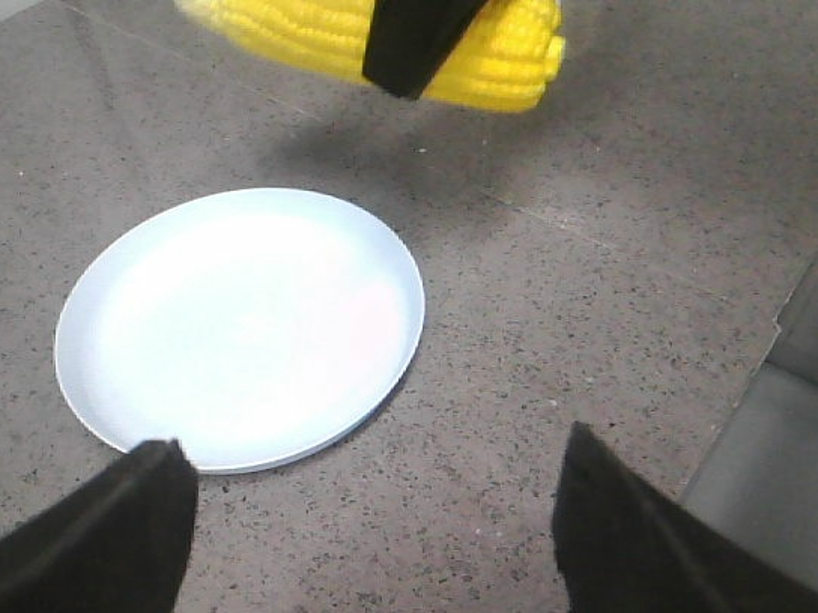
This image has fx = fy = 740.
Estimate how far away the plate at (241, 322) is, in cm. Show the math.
Physical size ≈ 18.2 cm
Edges: (61, 391), (419, 272)
Apparent size = √((419 − 61)² + (391 − 272)²) = 377 px
Distance = focal length × physical size ÷ apparent size = 740 × 18.2 ÷ 377 = 35.7 cm
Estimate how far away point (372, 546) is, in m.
0.31
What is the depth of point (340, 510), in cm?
31.8
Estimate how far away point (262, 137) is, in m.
0.50
